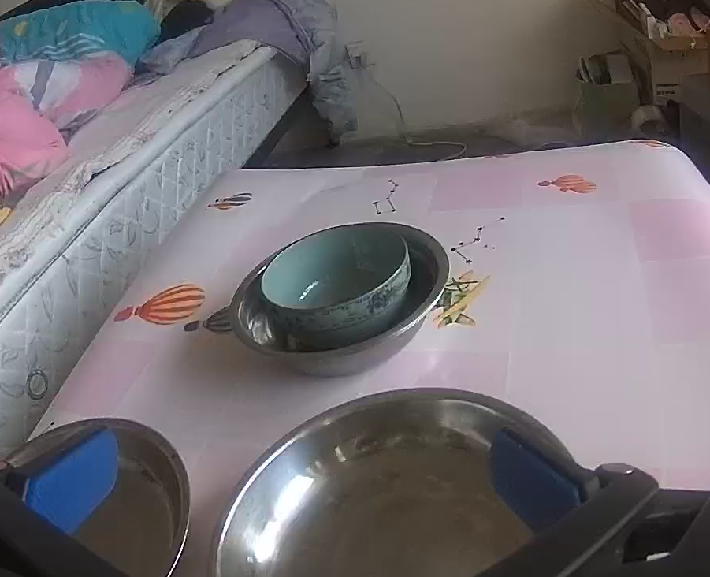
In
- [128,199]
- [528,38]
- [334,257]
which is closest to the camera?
[334,257]

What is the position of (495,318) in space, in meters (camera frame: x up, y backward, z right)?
(-0.023, -0.438, 0.106)

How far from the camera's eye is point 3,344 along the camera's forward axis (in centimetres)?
69.9

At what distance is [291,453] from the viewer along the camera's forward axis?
338 millimetres

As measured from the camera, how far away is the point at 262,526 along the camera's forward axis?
0.31 m

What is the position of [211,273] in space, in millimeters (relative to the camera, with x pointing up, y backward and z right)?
(16, -596, -147)

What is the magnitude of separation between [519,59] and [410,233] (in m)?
1.55

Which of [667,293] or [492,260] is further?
[492,260]

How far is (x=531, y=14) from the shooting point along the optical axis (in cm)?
167.7

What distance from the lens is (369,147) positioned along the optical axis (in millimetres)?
1998

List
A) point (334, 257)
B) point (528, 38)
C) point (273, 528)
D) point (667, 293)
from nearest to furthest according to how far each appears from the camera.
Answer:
point (273, 528) → point (667, 293) → point (334, 257) → point (528, 38)

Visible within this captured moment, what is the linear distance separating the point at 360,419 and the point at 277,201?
407mm

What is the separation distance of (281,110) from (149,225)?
0.75m

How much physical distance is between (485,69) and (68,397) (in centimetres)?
171.8

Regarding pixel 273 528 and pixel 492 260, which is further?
pixel 492 260

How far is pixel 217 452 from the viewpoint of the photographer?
393mm

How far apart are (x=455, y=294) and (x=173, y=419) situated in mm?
244

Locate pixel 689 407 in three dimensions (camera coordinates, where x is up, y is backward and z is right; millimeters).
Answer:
(-73, -322, 211)

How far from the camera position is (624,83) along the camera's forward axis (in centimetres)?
142.6

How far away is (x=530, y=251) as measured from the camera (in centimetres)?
49.8

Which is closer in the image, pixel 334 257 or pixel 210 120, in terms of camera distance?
pixel 334 257

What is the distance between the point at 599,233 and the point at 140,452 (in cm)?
41.3

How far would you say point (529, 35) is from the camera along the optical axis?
5.636ft
